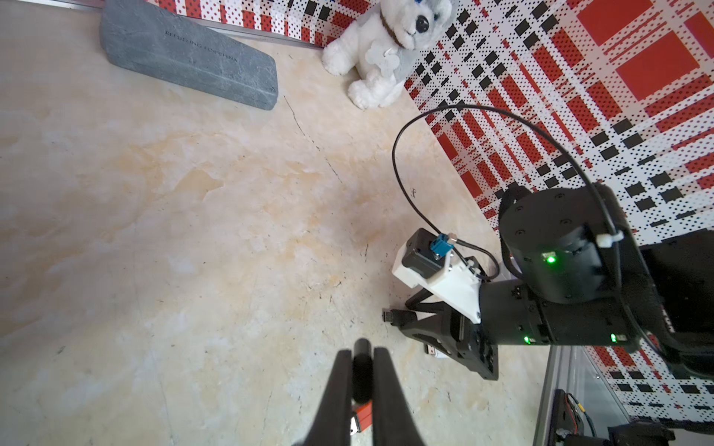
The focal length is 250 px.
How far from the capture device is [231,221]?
25.4 centimetres

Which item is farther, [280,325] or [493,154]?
[493,154]

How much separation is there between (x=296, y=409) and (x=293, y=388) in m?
0.01

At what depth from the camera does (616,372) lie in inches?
23.05

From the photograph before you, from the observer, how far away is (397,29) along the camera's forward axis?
36.8cm

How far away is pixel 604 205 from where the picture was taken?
16.2 centimetres

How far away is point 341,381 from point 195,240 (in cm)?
21.4

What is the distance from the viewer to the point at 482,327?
0.24 metres

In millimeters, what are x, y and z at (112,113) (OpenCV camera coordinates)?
(-231, -93, 232)

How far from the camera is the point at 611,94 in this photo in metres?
0.46

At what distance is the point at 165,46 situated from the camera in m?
0.25

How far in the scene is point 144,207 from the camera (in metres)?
0.22

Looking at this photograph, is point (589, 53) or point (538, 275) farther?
point (589, 53)

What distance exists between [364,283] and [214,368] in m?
0.17

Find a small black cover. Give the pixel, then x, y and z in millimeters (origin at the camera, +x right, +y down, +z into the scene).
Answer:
(362, 370), at (1, 50, 89)

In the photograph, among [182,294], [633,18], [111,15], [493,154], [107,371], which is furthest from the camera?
[493,154]

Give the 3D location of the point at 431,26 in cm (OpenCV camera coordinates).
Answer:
(10.0, -25.8, 35.6)

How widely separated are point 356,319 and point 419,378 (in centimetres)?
10.7
